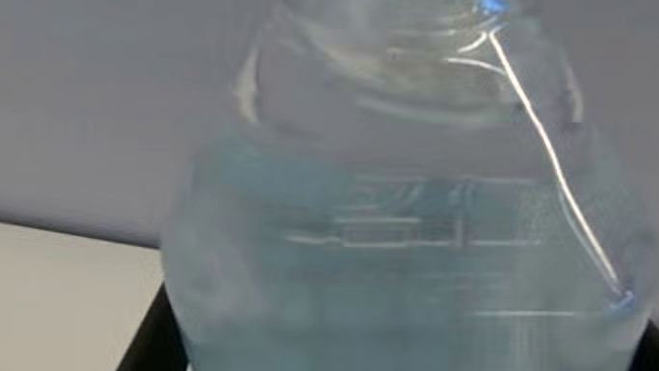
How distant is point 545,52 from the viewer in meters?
0.177

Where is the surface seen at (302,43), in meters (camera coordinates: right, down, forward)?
(-0.008, -0.042, 0.189)

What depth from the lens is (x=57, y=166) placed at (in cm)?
23.0

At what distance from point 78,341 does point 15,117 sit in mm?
80

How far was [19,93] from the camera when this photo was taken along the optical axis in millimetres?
210

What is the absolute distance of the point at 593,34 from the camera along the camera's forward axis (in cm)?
17.1

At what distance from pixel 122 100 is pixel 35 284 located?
0.081m

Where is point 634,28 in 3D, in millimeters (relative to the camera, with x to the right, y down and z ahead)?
(81, -42, 169)

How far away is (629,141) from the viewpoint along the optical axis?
0.190 metres

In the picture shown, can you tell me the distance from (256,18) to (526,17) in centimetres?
7.5

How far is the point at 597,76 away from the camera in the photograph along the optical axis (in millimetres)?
179

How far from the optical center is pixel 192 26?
0.187m

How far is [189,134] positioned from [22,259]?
8.9 cm

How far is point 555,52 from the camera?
6.94 inches

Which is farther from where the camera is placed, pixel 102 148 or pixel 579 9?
pixel 102 148
